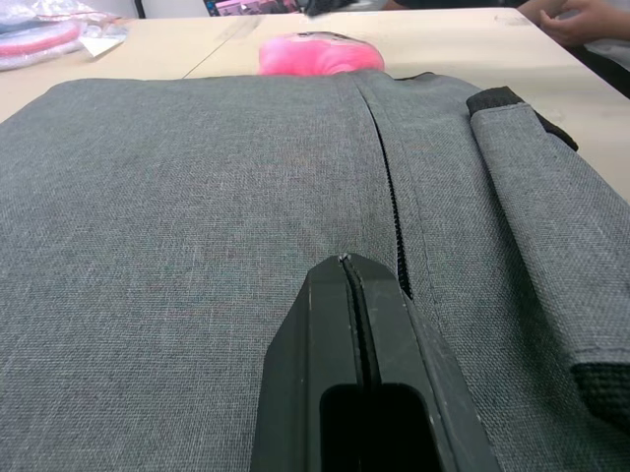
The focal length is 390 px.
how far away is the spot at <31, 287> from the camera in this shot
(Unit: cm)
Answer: 10.9 cm
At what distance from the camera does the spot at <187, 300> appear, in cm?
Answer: 10.2 cm
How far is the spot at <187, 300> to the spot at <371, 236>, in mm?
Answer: 53 mm
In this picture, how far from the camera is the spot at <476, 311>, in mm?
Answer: 93 mm
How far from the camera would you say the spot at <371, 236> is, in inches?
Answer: 4.3 in
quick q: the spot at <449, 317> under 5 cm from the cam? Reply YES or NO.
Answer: NO
